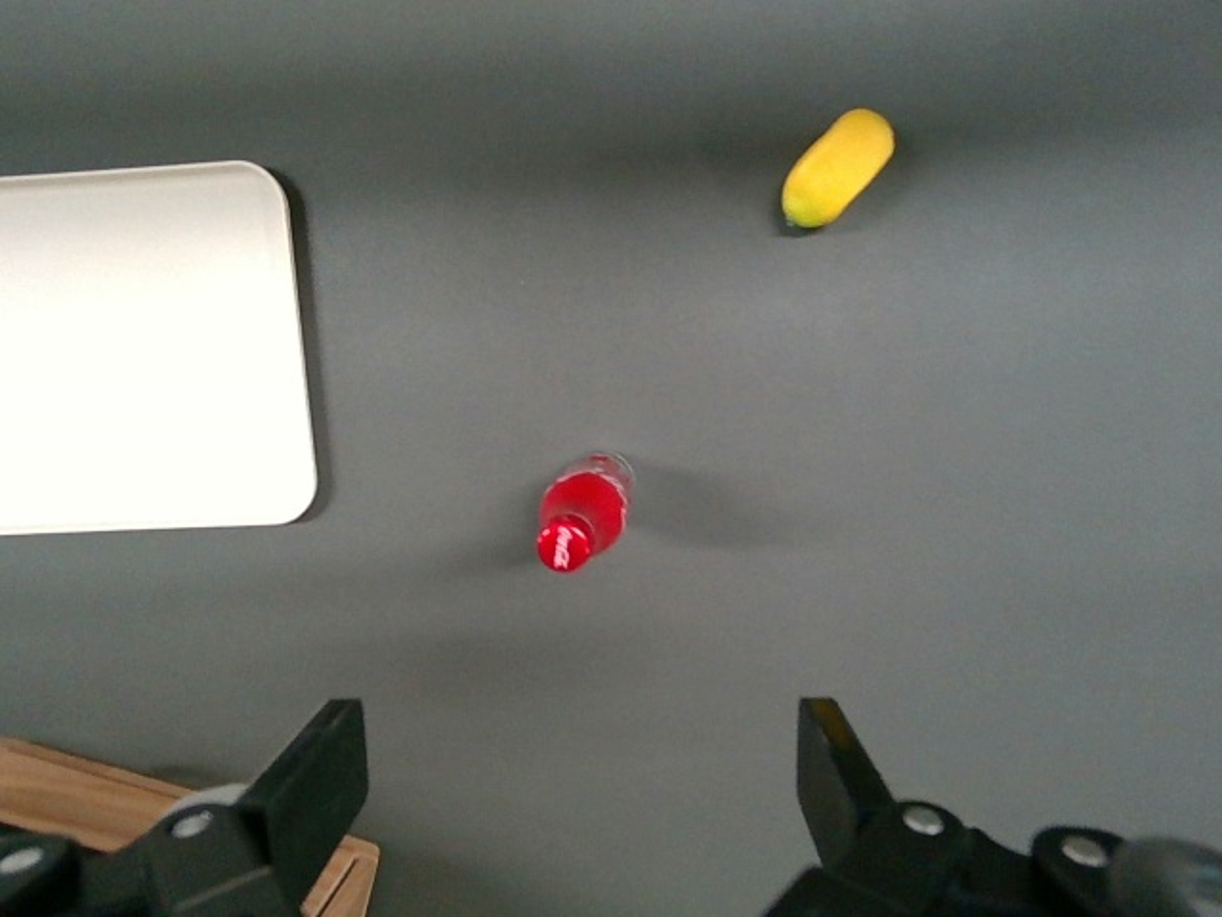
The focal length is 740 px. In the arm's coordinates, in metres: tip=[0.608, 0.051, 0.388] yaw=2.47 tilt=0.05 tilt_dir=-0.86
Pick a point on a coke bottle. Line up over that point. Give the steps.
Coke bottle: pixel (583, 514)
Where the gripper would land: (634, 466)
Offset right in the image: about -0.023 m
Offset up in the image: about -0.005 m
Image right, in the arm's axes = (cos(yaw), sin(yaw)) = (cos(2.47), sin(2.47)) = (-0.783, 0.622)
Image up, in the arm's axes = (-sin(yaw), cos(yaw)) = (-0.622, -0.783)
Move = offset right * image right + offset up * image up = -0.023 * (-0.783, 0.622) + (-0.005) * (-0.622, -0.783) = (0.021, -0.010) m
New position = tip + move = (0.608, 0.051) + (0.021, -0.010) = (0.629, 0.041) m
Length of the move = sqrt(0.021^2 + (-0.010)^2) = 0.023 m
Lined up before the move (within 0.02 m)? 0.023 >= 0.02, so no
